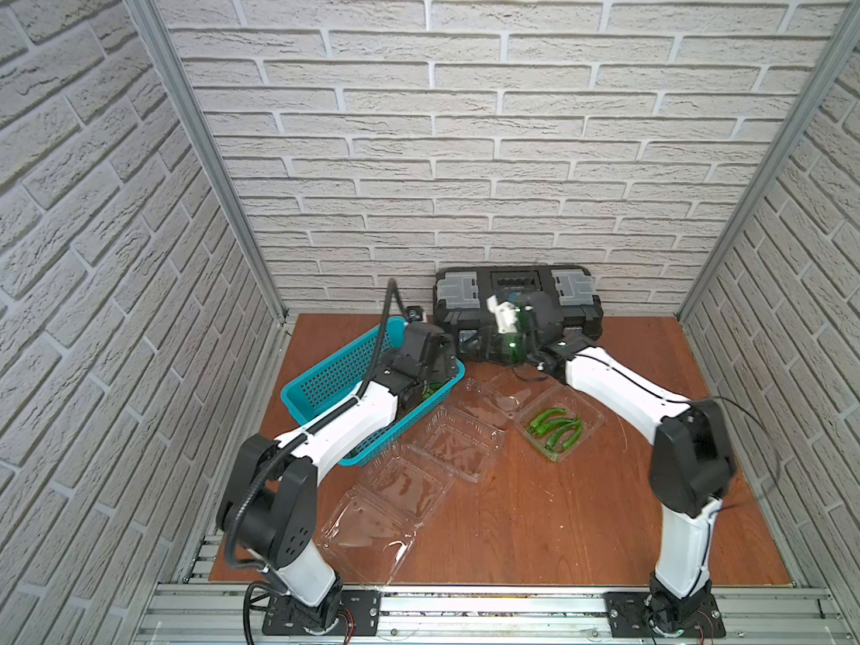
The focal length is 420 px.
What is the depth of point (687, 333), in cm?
126.5
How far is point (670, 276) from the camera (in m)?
1.172
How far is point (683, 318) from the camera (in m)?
1.252
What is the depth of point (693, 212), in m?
1.024
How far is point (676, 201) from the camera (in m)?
1.002
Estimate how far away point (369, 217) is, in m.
1.041
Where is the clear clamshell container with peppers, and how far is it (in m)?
(380, 515), 0.834 m
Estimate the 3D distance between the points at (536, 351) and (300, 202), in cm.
69.2
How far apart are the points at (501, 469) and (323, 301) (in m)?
0.713
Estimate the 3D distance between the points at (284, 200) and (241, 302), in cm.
27.4
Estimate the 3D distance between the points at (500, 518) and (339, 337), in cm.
65.3
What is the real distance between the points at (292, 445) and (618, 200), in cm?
90.5
